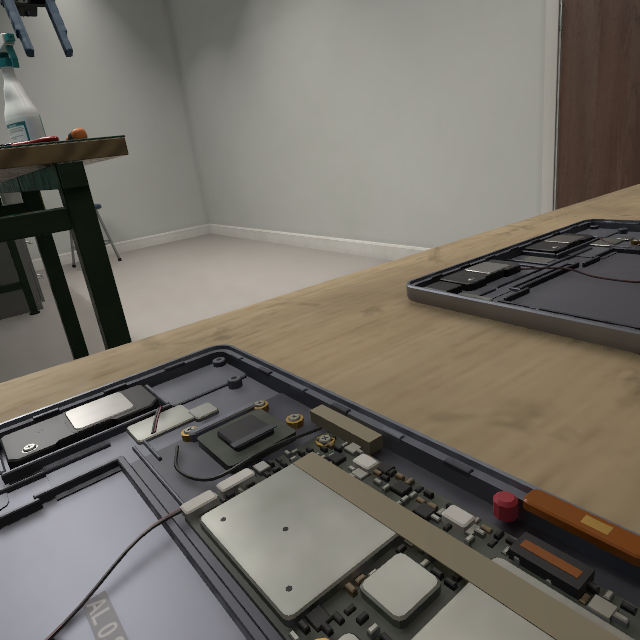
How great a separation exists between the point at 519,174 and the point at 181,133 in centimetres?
367.6

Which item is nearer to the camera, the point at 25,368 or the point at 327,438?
the point at 327,438

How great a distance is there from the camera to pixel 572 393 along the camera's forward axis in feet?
0.427

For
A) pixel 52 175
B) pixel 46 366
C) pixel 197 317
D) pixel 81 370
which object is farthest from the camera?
pixel 197 317

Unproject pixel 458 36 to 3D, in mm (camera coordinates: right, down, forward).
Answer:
(629, -1288, 2220)

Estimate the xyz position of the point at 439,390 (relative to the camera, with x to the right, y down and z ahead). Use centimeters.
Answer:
(3.4, 2.0, 14.1)

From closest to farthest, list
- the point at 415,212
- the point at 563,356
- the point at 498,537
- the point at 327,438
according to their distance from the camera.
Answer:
1. the point at 498,537
2. the point at 327,438
3. the point at 563,356
4. the point at 415,212

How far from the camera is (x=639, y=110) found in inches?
68.43

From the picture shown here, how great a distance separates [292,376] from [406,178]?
9.024ft

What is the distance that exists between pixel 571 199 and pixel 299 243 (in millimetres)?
2154

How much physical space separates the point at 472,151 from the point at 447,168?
171mm

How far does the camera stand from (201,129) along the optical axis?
4.664 meters

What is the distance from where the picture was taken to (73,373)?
0.189 meters

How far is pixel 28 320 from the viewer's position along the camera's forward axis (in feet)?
9.011

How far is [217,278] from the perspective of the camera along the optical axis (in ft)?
10.298

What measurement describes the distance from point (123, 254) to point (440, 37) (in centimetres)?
338.7

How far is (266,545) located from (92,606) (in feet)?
0.100

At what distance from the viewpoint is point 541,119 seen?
2.026 meters

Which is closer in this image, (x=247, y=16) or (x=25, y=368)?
(x=25, y=368)

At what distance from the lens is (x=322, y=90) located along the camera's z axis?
10.122 ft

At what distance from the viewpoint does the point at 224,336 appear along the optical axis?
0.207 meters

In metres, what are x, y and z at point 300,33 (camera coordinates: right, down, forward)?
(-0.124, -1.815, 3.097)

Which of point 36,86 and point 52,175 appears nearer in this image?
point 52,175
